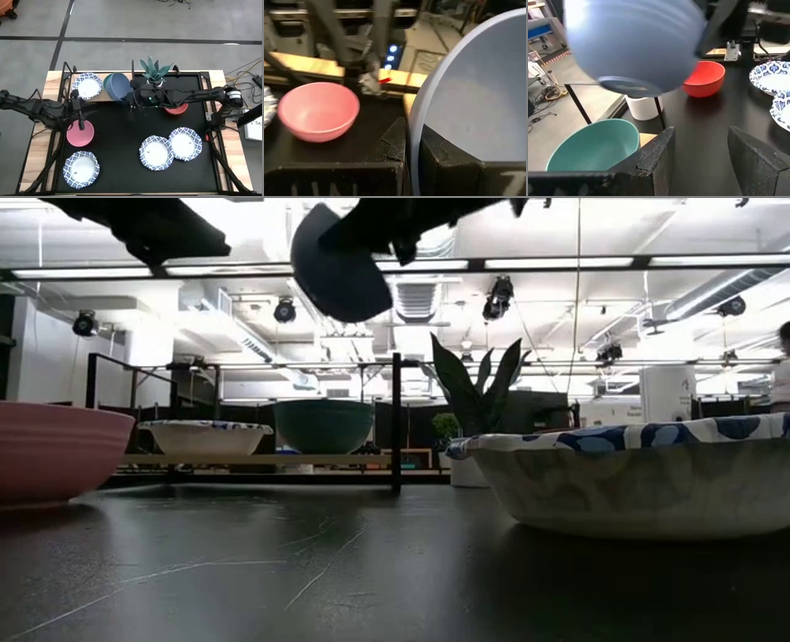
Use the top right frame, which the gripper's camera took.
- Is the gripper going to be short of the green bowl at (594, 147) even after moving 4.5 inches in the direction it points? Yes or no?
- yes
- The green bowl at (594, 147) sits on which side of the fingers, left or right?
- left
